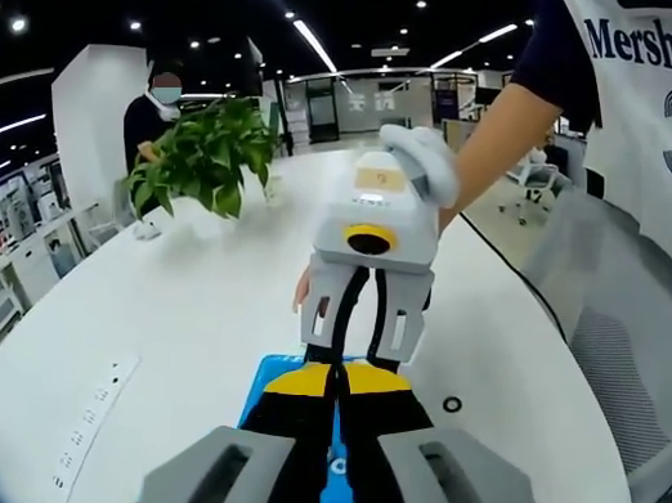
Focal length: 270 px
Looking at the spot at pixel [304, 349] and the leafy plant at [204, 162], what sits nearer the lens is the spot at pixel [304, 349].
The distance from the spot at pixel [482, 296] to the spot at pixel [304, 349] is 26 cm.
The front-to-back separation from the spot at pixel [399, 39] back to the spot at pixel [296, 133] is 147 cm.
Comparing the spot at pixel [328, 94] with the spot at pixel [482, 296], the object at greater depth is the spot at pixel [328, 94].
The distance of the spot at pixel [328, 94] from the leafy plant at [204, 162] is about 542 cm.
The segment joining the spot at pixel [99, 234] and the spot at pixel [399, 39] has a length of 546 cm.
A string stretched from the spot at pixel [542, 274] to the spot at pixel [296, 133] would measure 564 cm.
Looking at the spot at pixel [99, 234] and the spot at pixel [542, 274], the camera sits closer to the spot at pixel [542, 274].
